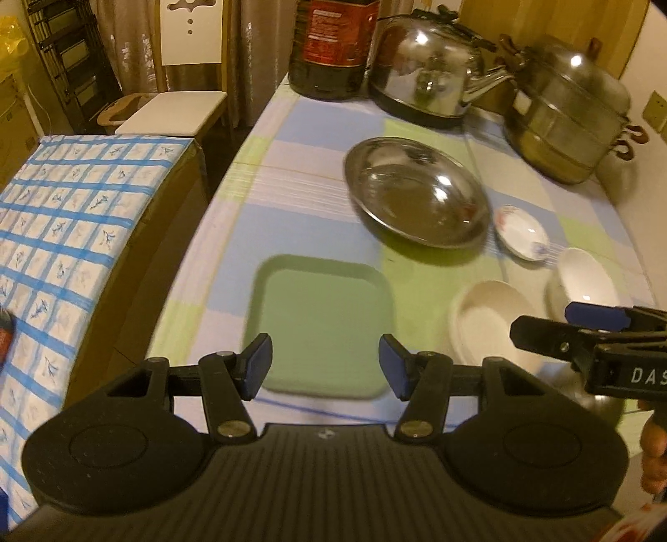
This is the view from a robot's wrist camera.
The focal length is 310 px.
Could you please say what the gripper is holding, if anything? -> Nothing; its jaws are open and empty.
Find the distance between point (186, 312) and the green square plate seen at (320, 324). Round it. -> 0.13 m.
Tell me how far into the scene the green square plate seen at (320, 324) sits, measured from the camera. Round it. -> 0.29 m.
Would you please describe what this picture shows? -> A black gripper is held over a table with a checked cloth, set with tableware and metal cookware, beside a surface covered in blue-and-white cloth and a white chair.
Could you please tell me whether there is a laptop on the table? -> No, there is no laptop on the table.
